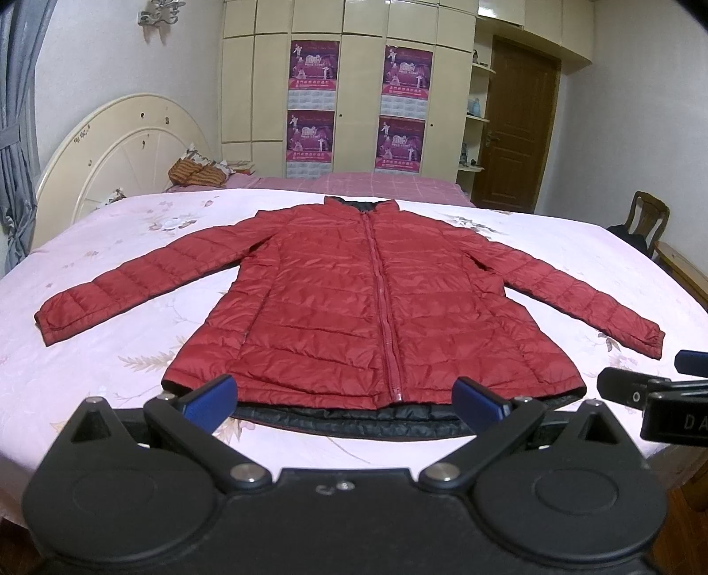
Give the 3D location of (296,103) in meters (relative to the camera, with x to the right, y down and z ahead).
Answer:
(-0.419, -1.580, 2.303)

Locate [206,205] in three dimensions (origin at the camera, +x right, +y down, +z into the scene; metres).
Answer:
(-0.373, -0.250, 0.788)

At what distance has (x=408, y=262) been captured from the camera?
0.543m

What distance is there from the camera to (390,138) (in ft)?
8.124

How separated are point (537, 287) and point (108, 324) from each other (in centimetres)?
70.8

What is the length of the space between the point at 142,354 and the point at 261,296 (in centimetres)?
18.1

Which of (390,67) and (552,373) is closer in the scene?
(552,373)

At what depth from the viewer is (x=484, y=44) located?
2.219m

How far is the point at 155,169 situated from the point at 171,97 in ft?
1.725

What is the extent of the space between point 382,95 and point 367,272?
2385mm

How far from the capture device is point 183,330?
1.268ft

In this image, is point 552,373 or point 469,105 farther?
point 469,105

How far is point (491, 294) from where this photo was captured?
0.490 meters

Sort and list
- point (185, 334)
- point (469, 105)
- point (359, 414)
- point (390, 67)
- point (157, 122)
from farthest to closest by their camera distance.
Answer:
point (469, 105), point (390, 67), point (157, 122), point (185, 334), point (359, 414)

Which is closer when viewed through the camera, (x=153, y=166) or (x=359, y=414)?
(x=359, y=414)

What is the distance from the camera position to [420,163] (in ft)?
8.485

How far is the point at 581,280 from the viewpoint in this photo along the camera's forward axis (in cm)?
60.3

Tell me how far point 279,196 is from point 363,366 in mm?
666

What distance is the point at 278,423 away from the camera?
0.290 m

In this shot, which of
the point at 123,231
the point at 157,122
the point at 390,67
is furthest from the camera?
the point at 390,67

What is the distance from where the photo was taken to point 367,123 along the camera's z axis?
2407 mm

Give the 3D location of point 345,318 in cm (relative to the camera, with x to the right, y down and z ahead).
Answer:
(-0.3, 2.3, 40.7)

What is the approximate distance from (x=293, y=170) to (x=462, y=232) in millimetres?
2257
